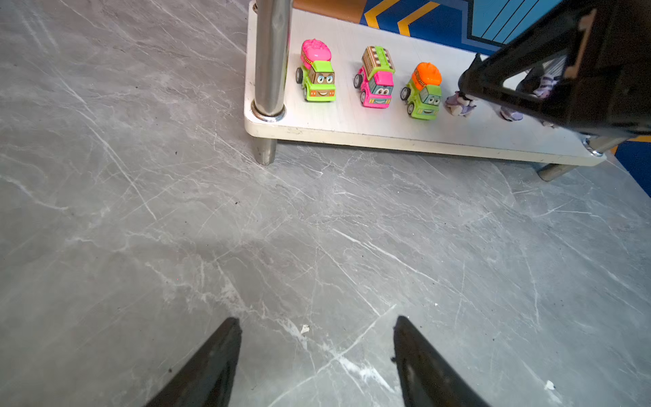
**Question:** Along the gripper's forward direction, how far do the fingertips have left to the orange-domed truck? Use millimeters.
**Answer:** about 201 millimeters

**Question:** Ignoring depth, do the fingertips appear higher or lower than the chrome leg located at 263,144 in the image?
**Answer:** lower

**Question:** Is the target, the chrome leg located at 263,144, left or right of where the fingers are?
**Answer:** left

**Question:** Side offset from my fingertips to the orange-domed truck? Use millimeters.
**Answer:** right: 110 millimeters

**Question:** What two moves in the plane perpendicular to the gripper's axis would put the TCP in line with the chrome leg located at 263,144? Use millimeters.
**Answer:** left: 55 millimeters, up: 30 millimeters

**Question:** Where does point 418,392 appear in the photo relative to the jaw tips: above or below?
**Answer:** below

